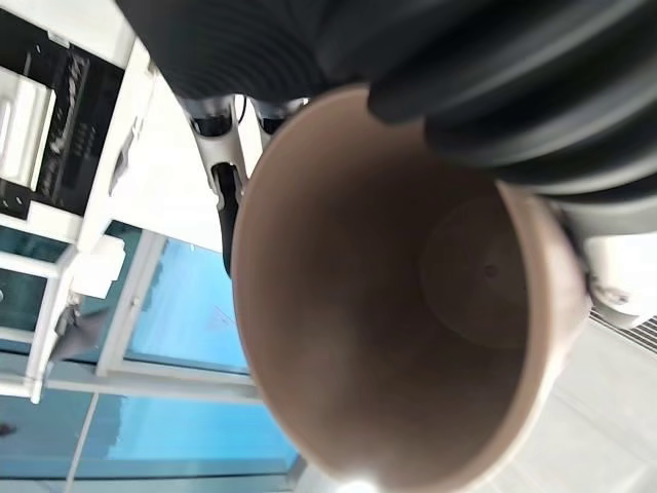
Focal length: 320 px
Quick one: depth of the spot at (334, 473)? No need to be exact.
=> 4 in
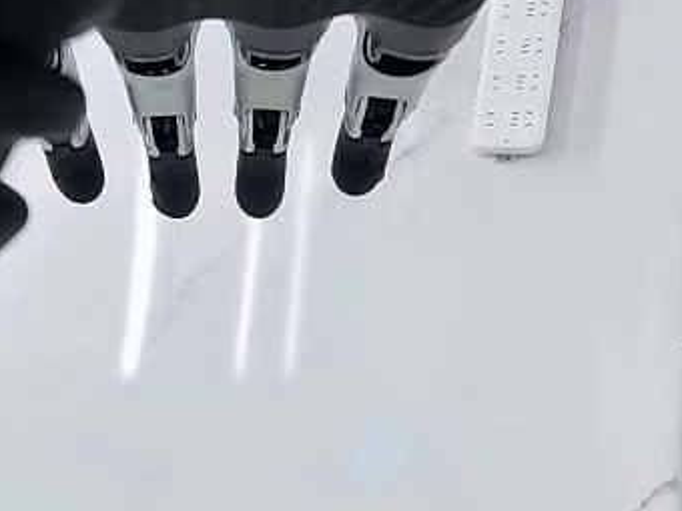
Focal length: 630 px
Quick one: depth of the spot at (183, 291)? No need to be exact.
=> 32 in
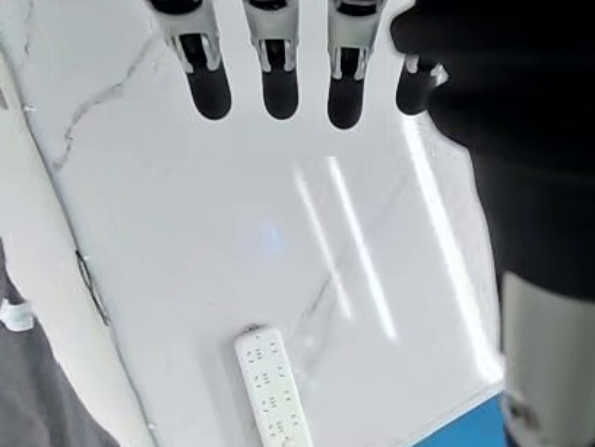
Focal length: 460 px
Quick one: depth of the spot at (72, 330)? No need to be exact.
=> 20 in
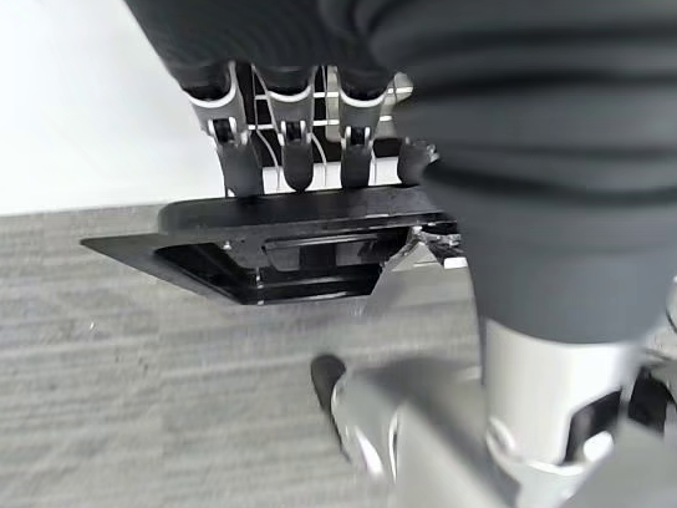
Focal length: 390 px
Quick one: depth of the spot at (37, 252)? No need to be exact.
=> 29 in
